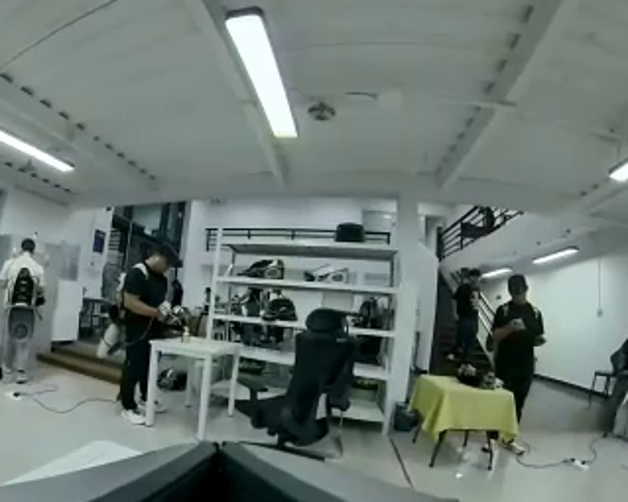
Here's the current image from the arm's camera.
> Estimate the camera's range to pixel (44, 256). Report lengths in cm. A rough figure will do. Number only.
326
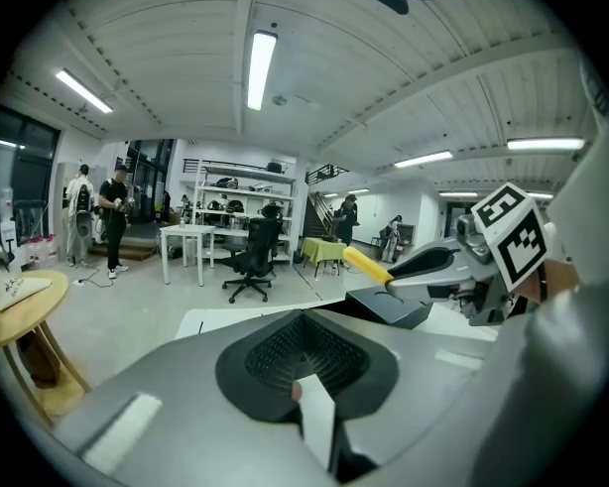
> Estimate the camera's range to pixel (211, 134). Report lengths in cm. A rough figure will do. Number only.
253
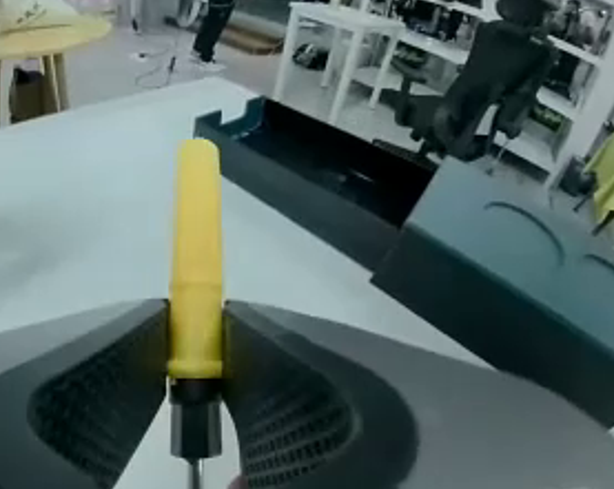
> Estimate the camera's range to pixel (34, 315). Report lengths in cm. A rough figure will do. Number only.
18
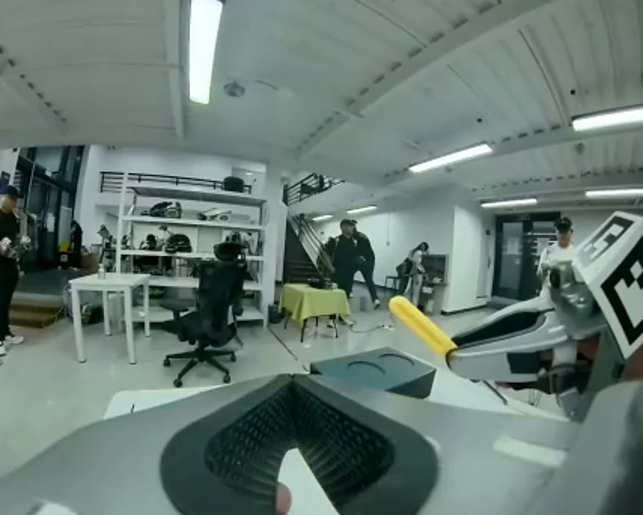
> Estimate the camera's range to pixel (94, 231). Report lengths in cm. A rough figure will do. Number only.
523
